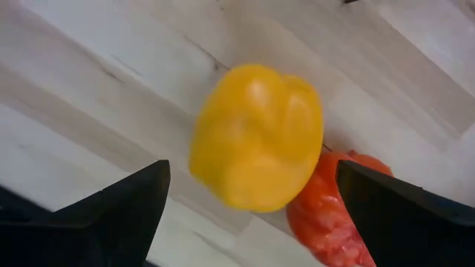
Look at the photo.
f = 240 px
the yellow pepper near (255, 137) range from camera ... 12.3 cm
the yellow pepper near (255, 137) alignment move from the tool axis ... left: 0.1 cm and up: 1.0 cm
